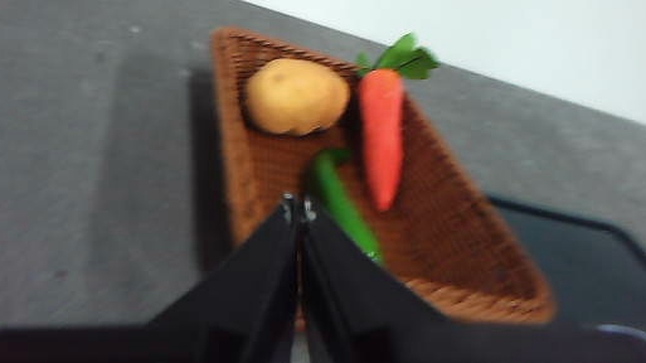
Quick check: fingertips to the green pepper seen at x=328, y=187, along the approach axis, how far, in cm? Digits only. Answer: 23.3
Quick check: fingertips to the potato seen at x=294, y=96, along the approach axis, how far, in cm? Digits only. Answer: 31.2
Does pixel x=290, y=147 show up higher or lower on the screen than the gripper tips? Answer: higher
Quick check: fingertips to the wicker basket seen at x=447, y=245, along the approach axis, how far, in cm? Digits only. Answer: 22.7
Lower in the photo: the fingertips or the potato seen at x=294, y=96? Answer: the fingertips
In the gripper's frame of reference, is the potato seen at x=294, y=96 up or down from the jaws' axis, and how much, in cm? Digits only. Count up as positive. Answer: -8.2
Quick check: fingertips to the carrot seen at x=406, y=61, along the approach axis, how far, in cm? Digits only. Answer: 39.9
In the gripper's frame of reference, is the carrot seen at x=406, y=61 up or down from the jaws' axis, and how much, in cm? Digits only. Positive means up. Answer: -7.9
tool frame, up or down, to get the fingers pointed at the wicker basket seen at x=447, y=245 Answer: down
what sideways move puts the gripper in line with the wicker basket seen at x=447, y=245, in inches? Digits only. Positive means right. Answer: 4.0
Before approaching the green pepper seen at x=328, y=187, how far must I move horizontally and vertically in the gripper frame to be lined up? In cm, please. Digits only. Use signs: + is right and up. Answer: [1.8, -11.7]
